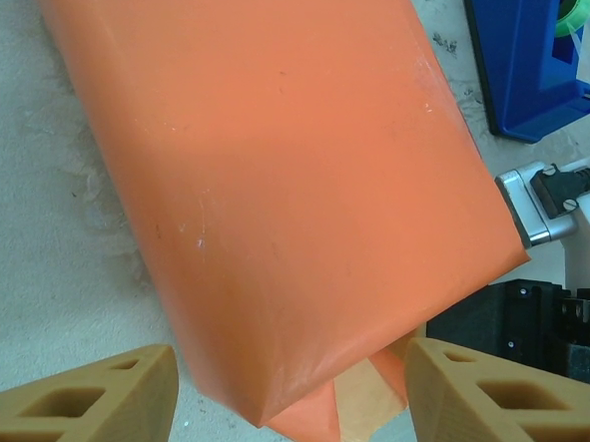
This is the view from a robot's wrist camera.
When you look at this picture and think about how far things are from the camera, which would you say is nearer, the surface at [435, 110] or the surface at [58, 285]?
The surface at [58, 285]

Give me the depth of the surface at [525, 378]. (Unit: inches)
2.8 inches

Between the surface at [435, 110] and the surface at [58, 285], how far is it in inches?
7.1 inches

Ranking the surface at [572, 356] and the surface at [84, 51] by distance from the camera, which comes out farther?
The surface at [572, 356]

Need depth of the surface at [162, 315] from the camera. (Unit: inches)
6.8 inches

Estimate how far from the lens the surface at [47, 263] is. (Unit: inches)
6.1 inches

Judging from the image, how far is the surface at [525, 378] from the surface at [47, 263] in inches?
6.5 inches

